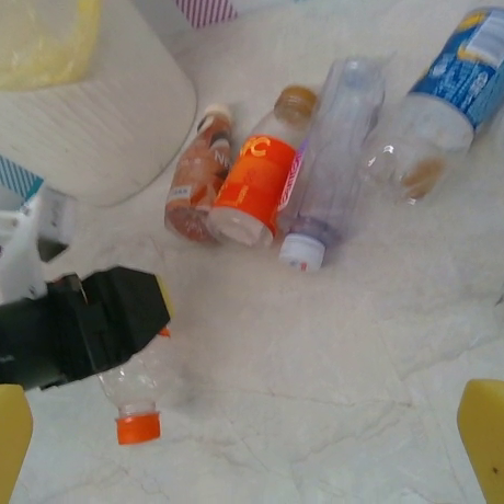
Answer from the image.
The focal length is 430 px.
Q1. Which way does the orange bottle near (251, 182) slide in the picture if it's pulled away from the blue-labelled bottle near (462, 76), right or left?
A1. left

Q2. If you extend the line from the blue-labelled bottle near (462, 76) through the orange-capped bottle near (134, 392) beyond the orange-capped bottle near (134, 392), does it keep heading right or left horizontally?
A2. left

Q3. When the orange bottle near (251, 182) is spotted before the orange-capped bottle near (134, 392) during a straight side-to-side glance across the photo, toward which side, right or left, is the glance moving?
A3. left

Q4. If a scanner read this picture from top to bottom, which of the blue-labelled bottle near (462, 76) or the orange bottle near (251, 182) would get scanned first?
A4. the blue-labelled bottle

